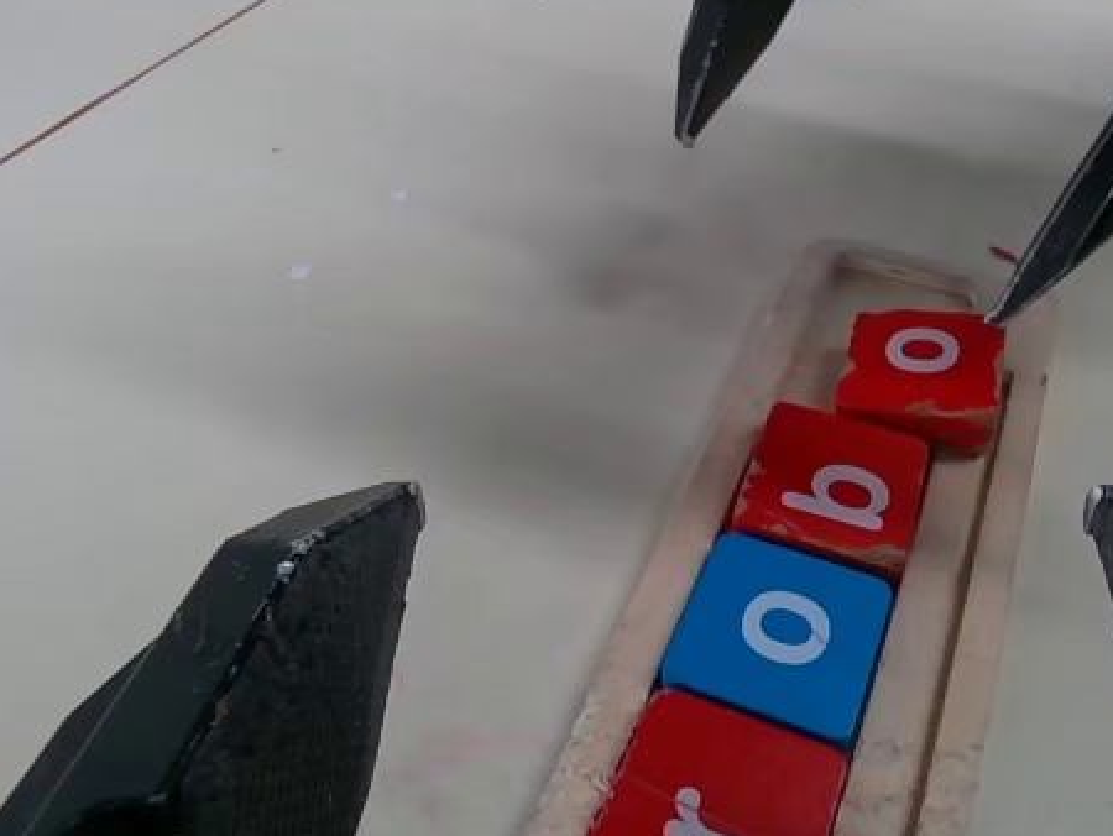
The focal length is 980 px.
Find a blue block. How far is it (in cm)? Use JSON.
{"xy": [780, 629], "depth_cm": 15.5}
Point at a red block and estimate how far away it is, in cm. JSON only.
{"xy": [713, 822], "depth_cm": 13.4}
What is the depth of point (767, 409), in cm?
19.4
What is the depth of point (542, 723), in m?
0.153
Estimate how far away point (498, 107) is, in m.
0.269
